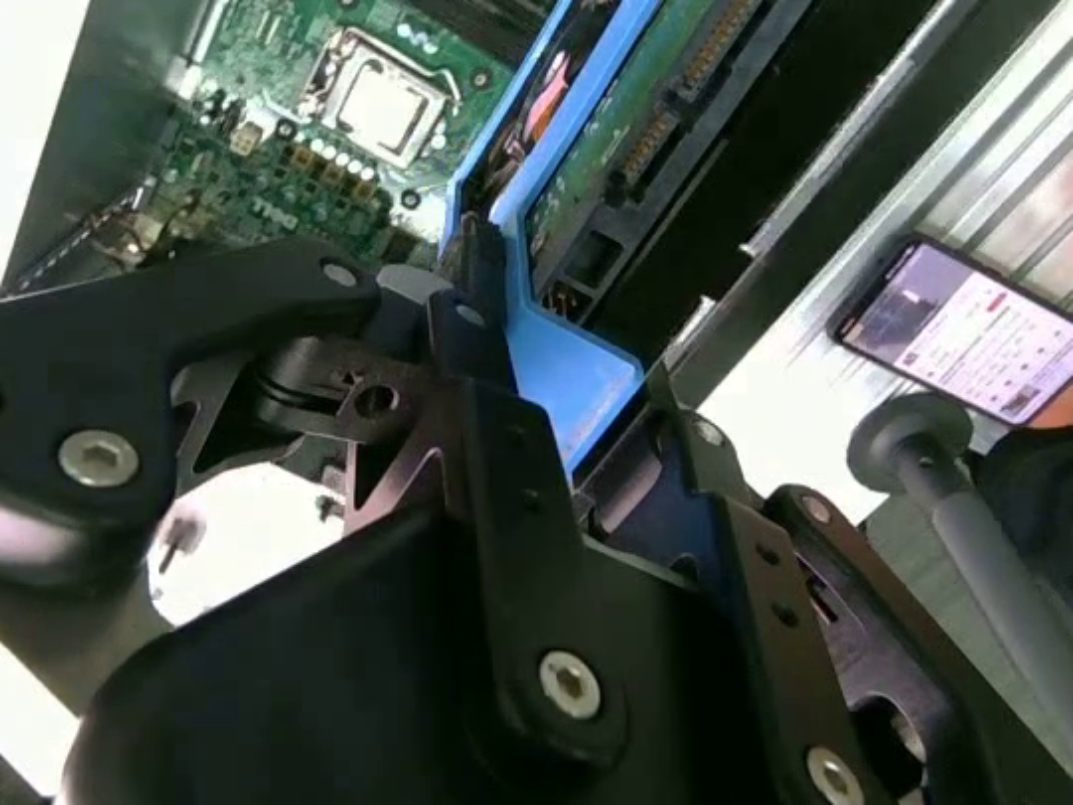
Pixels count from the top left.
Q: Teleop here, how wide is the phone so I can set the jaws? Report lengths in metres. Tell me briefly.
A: I'd put it at 0.080 metres.
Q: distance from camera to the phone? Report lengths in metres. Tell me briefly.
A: It's 0.469 metres away.
